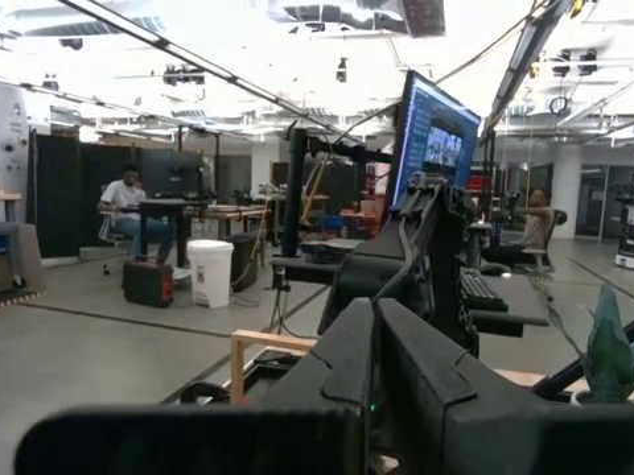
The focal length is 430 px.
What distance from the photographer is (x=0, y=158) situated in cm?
495.3

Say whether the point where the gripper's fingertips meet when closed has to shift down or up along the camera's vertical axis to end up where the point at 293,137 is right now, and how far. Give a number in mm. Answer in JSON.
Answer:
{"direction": "up", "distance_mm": 322}

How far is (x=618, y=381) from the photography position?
56.8 cm

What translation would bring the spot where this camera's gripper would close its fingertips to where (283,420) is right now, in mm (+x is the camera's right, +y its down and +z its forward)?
(-18, -5, -74)

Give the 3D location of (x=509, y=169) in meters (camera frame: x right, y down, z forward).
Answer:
(2.365, -0.836, 5.150)

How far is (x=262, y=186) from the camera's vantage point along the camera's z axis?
219.59 inches

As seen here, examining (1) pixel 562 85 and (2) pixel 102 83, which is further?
(2) pixel 102 83

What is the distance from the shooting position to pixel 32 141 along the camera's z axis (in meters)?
5.06

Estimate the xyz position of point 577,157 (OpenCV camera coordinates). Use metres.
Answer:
(3.162, -0.969, 5.017)

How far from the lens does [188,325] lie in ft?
11.68

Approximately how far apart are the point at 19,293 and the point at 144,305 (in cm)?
115.2

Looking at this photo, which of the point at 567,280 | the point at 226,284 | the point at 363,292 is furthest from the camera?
the point at 567,280

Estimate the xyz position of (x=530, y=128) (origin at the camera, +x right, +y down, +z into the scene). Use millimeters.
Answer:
(2572, -1313, 5029)

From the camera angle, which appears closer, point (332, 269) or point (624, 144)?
point (332, 269)

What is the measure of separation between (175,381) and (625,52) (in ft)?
17.60

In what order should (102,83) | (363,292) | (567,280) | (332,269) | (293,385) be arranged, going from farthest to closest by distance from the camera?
(102,83)
(567,280)
(332,269)
(363,292)
(293,385)

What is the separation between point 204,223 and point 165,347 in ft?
7.37

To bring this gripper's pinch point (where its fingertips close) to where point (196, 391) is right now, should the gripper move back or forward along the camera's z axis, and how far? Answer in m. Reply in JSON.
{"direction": "forward", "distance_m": 0.609}

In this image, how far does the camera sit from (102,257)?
572.7 cm

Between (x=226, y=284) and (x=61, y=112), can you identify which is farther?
(x=61, y=112)

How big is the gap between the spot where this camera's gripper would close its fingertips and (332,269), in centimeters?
111.8

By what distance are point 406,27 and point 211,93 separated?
2669 mm

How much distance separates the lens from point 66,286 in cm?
454.5

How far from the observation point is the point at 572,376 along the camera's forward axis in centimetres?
68.9

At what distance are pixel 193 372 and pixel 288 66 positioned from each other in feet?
12.61

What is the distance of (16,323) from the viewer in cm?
343.6

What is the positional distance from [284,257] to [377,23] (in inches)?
129.53
